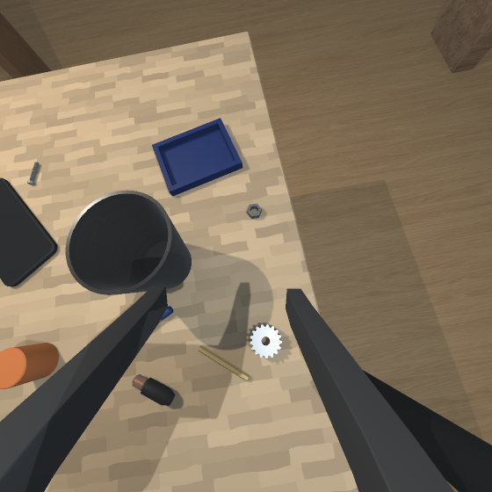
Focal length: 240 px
left/right + up/down from the gripper axis to the cylinder
Report lengths in inches.
Answer:
Left 8.0 inches; down 4.2 inches
How should the jaws travel relative to themselves to get to the plug in inches?
Answer:
Left 3.2 inches; down 5.4 inches; forward 2.2 inches
Along the tool's pointing axis, how far past the tip is the tray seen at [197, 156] in inches?
Answer:
8.6 inches
Hey, is the cup within 16 inches of your fingertips right now? Yes or no?
Answer:
Yes
What depth would a depth sensor at the camera report for the gear in inches?
Answer:
9.7 inches
Please estimate how far the phone lies ahead of the gripper tips along its pointing axis. Report lengths in inches.
Answer:
6.5 inches
If the gripper moves 1.3 inches in the direction it points, is it still short of the driver bit, or not? Yes or no?
Answer:
Yes
